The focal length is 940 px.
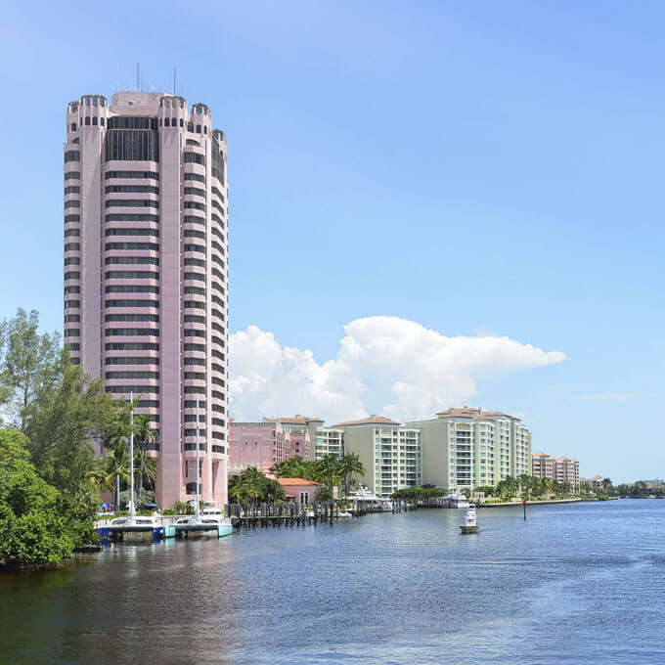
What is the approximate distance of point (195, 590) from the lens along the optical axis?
77375 mm

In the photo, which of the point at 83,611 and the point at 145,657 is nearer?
the point at 145,657

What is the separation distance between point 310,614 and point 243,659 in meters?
16.8

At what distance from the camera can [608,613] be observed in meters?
66.1

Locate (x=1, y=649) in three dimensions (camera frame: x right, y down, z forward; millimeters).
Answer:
(-18158, 17407, 51312)

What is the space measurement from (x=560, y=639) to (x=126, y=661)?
83.9ft

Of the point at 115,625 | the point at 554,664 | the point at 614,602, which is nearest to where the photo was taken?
the point at 554,664

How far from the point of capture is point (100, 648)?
5156 centimetres

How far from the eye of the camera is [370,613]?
66312mm

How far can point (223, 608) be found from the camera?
67875mm

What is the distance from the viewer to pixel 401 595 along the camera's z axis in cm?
7688

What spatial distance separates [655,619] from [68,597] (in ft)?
139

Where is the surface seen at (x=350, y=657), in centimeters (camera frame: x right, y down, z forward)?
(98, 1761, 5066)

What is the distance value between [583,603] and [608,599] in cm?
368

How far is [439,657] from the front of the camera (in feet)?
167

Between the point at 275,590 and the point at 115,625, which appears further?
the point at 275,590

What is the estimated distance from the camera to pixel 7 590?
7356cm

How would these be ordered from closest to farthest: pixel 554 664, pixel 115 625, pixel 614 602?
pixel 554 664 < pixel 115 625 < pixel 614 602

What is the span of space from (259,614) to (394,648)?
15.3 metres

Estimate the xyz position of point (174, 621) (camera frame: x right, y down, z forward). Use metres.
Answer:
(-10.34, 18.91, 61.22)

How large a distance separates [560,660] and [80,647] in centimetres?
2621

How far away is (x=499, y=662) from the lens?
4953 cm

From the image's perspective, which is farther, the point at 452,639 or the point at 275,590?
the point at 275,590
